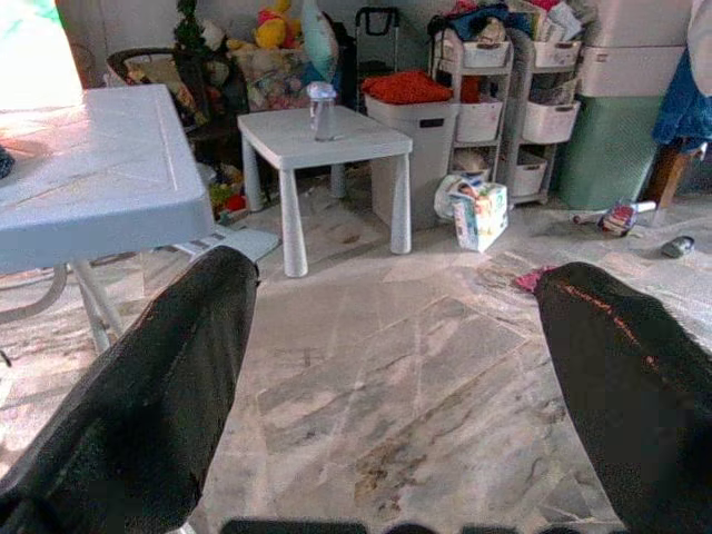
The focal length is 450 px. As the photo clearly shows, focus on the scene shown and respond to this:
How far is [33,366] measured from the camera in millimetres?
1256

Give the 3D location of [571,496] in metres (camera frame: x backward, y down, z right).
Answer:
(-0.924, 0.484, 0.443)

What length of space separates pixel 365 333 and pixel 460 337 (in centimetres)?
28.1

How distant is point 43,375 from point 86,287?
641mm

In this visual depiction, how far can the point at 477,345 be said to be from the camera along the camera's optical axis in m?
1.31

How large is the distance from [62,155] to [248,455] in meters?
0.74

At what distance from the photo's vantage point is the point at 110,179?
0.47 meters

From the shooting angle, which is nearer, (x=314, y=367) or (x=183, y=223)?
(x=183, y=223)

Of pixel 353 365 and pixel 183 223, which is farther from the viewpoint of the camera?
pixel 353 365

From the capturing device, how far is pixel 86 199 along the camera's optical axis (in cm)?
41.9

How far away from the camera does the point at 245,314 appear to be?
0.10 meters

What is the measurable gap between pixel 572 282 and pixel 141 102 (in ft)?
3.04

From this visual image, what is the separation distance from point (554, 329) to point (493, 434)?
3.505 feet

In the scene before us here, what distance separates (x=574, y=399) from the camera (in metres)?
0.09

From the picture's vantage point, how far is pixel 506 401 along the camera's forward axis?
3.731 feet

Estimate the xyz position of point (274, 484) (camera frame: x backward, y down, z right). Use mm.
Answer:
(-950, 471, -171)

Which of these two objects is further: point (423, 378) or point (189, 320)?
point (423, 378)

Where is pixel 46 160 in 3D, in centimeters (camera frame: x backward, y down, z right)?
(-53.0, -11.7, -36.3)

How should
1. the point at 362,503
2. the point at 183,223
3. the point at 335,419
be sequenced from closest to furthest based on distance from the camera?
the point at 183,223 < the point at 362,503 < the point at 335,419

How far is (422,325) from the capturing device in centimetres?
138.8

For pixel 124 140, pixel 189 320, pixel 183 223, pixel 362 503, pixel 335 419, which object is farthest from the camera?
pixel 335 419

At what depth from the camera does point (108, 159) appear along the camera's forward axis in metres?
0.54

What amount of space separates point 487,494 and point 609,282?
3.267 feet
